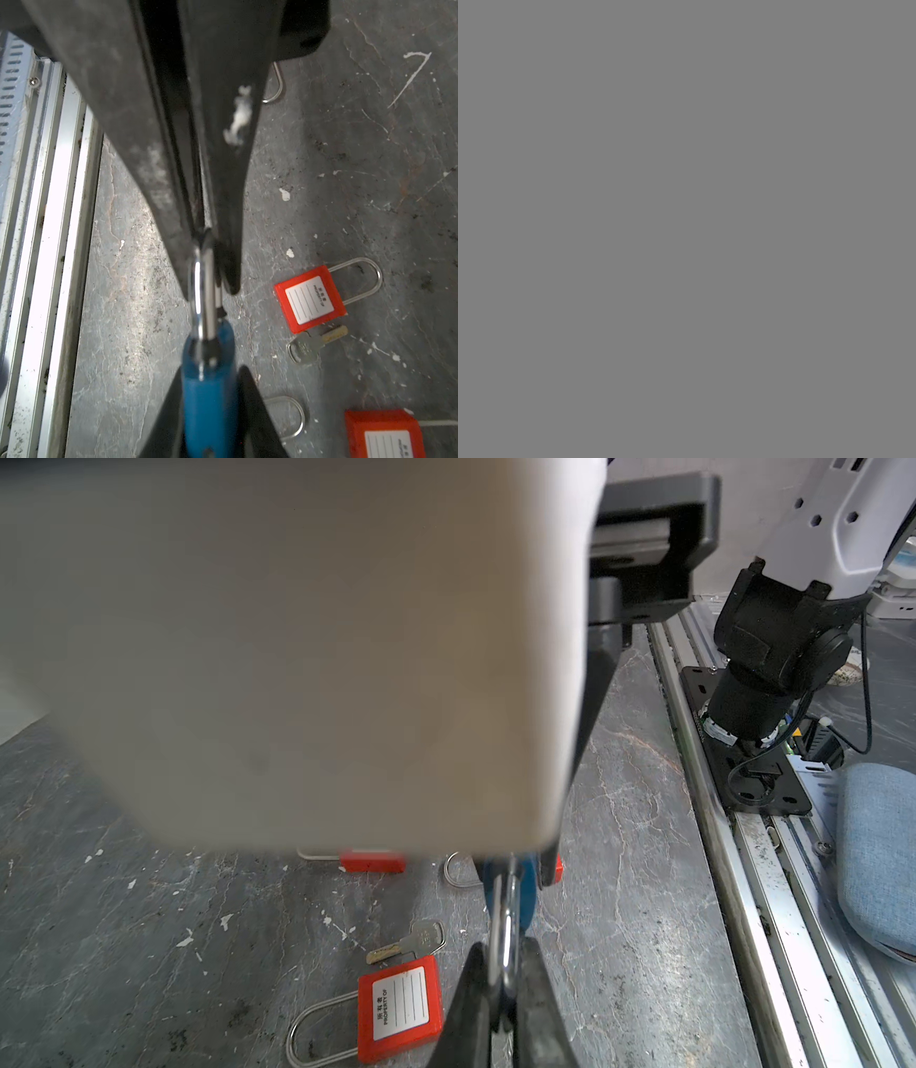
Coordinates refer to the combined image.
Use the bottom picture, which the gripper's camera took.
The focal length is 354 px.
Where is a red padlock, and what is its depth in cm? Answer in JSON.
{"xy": [398, 1007], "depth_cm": 20.2}
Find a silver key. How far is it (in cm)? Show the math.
Pixel: (416, 941)
Endpoints: (369, 951), (444, 932)
Apparent size = sqrt((444 - 369)^2 + (951 - 932)^2) = 77 px
Real size: about 5.1 cm
Distance = focal length * real size / apparent size = 354 * 5.1 / 77 = 23.4 cm
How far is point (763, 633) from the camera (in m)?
0.277
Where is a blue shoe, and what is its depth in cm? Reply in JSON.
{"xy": [895, 860], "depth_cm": 24.0}
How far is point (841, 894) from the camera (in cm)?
24.0
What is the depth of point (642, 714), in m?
0.395
